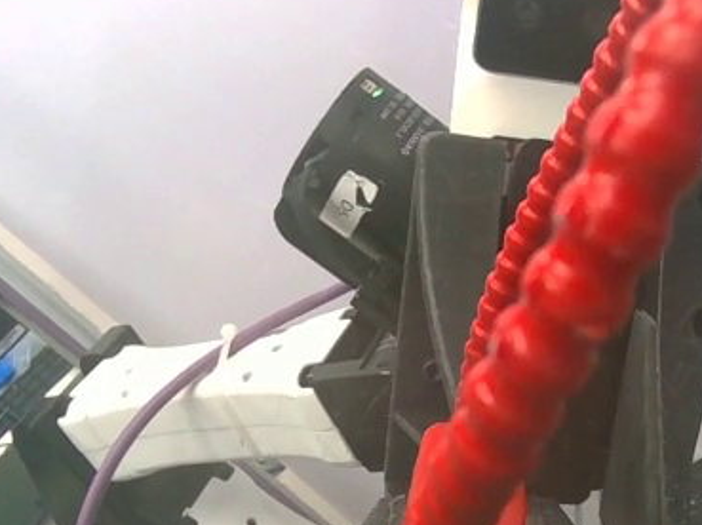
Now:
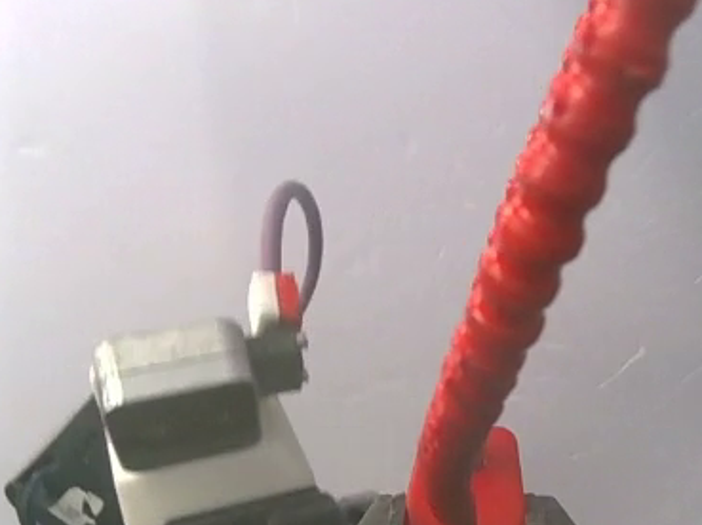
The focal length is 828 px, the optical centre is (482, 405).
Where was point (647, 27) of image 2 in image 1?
moved
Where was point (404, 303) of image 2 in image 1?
hidden
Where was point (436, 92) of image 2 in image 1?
out of view
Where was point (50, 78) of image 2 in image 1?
out of view
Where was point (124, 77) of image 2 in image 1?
out of view
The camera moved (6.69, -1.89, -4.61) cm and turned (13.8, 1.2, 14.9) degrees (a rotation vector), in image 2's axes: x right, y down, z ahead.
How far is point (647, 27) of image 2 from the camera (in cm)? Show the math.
Same point in image 1: it moved, so can't triangulate
Estimated depth ≈ 6.7 cm
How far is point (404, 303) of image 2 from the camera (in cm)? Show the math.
Same point in image 1: hidden, so can't triangulate
Estimated depth ≈ 72.5 cm
